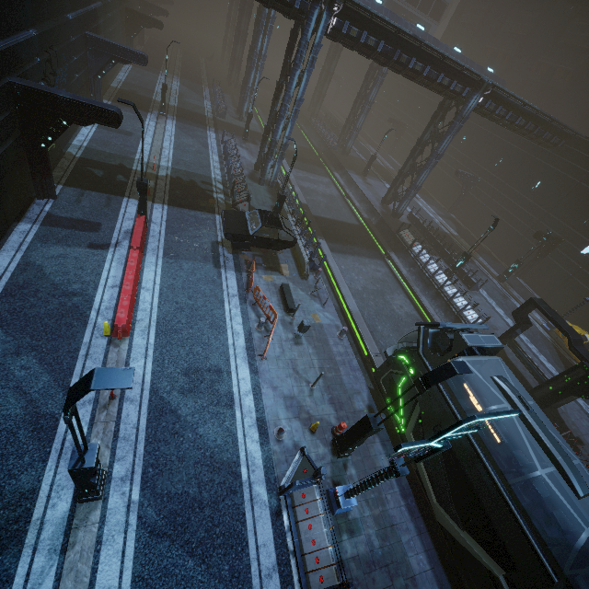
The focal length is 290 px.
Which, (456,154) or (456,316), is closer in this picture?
(456,316)

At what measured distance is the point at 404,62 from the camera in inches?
778

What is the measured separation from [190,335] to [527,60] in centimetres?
6456

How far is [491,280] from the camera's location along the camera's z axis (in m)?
27.2

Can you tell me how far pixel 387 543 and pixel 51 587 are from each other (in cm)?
876

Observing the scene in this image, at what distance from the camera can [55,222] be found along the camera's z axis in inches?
531

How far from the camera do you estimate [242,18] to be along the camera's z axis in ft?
126

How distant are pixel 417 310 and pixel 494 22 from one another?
6199 cm

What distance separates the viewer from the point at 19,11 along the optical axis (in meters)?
11.7

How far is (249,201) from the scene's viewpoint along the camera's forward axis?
19.6 metres

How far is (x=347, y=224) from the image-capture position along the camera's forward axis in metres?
27.2

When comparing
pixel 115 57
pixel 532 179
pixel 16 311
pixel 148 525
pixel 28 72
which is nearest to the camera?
pixel 148 525

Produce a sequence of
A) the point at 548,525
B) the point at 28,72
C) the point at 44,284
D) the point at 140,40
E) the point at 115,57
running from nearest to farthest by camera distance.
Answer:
the point at 548,525, the point at 44,284, the point at 28,72, the point at 115,57, the point at 140,40

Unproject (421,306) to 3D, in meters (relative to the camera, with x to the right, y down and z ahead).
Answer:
(9.15, 0.83, 21.14)

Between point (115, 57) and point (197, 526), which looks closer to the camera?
point (197, 526)

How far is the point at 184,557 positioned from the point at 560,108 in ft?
202

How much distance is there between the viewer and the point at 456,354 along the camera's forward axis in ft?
32.7

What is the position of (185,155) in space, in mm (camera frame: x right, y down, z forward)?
(-8465, -10822, 22859)

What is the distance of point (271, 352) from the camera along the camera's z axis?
12.7m

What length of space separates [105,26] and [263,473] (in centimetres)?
3375

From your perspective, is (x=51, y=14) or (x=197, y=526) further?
(x=51, y=14)

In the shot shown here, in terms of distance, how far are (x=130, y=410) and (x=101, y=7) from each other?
29.8 metres

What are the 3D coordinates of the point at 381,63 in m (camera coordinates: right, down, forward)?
(5.94, -15.80, 20.11)
